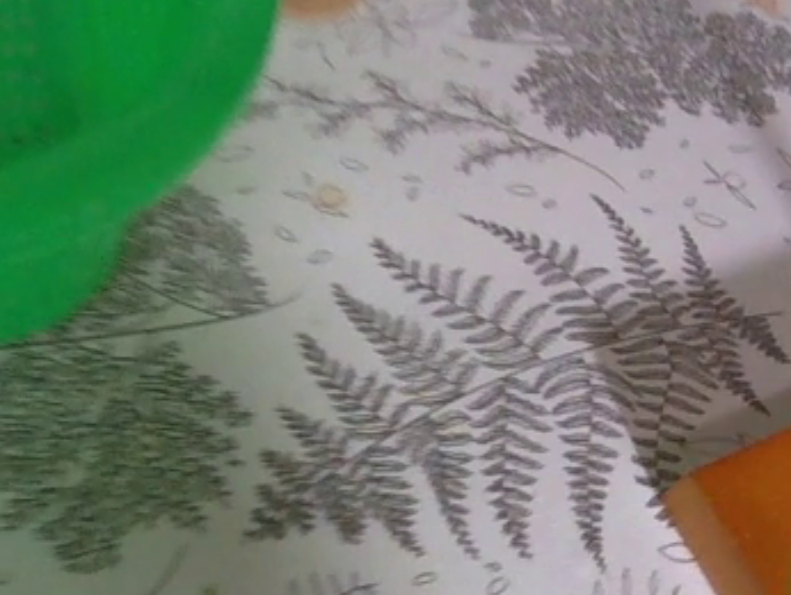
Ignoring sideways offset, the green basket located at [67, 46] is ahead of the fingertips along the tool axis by 0.194 m.
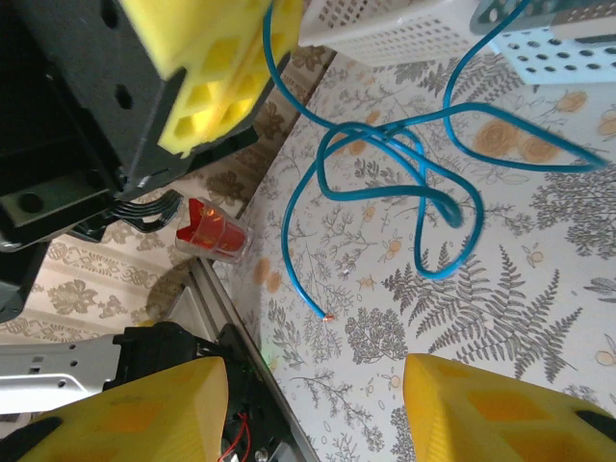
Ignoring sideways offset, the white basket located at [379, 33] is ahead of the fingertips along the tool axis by 0.318 m.
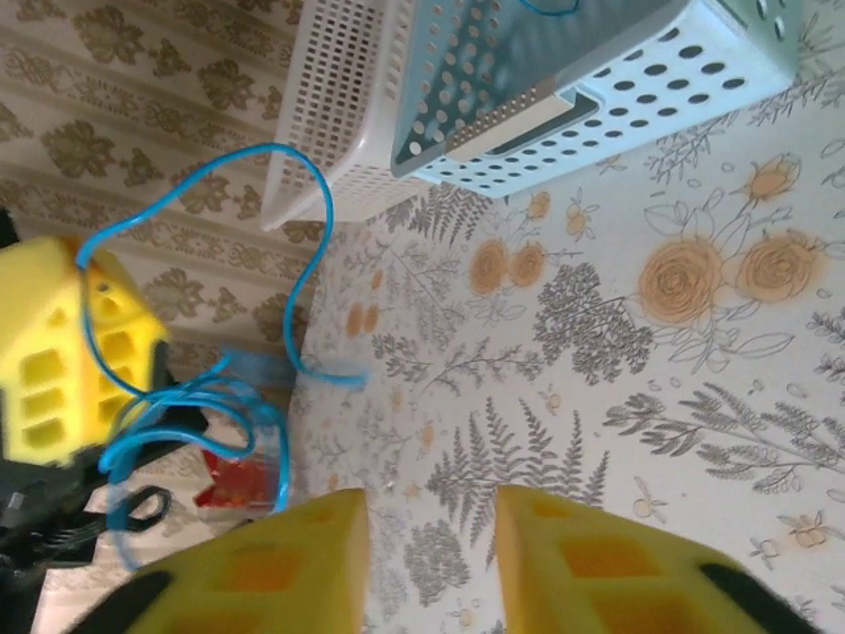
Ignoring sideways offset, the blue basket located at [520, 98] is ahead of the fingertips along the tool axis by 0.176 m.
